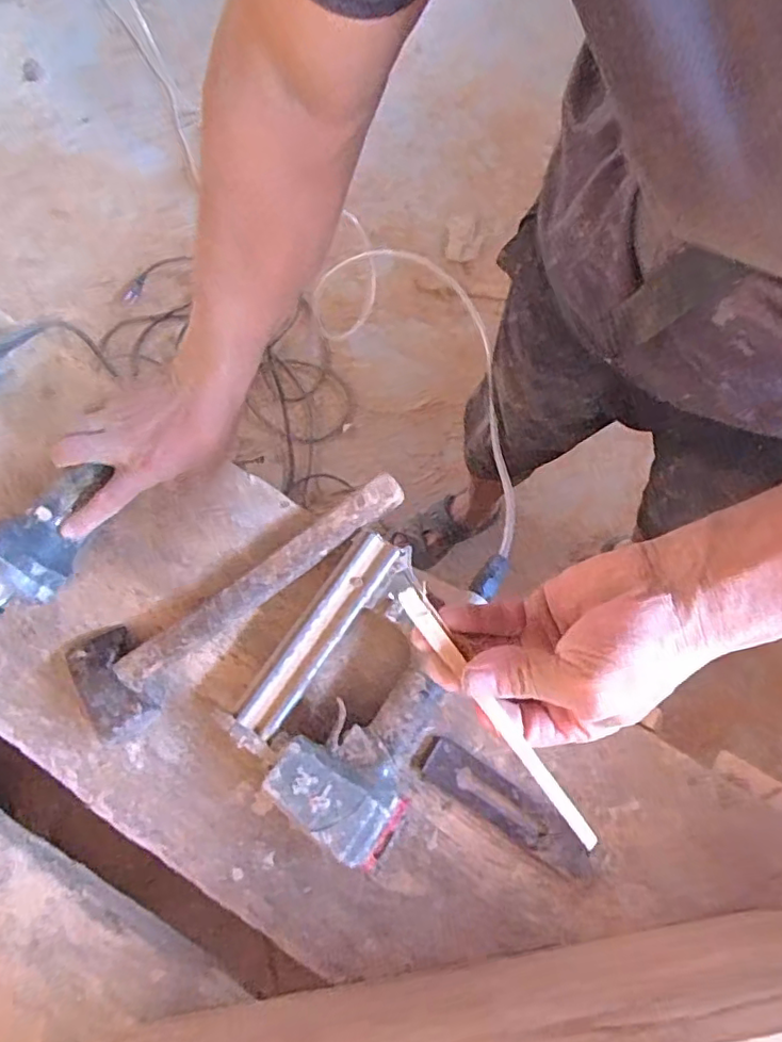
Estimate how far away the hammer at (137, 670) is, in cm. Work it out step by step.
Edges: (72, 684), (401, 502)
Physical size across the line of sight ~ 32.2 cm
Size in pixels = sqrt((401 - 72)**2 + (684 - 502)**2) = 376 px
Focal length ~ 600 px
Depth = focal length * physical size / size in pixels = 600 * 32.2 / 376 = 51.4 cm
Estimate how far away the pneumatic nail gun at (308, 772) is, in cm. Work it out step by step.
Edges: (411, 554), (264, 788)
Physical size across the line of sight ~ 22.7 cm
Size in pixels = sqrt((411 - 264)**2 + (788 - 554)**2) = 276 px
Depth = focal length * physical size / size in pixels = 600 * 22.7 / 276 = 49.3 cm
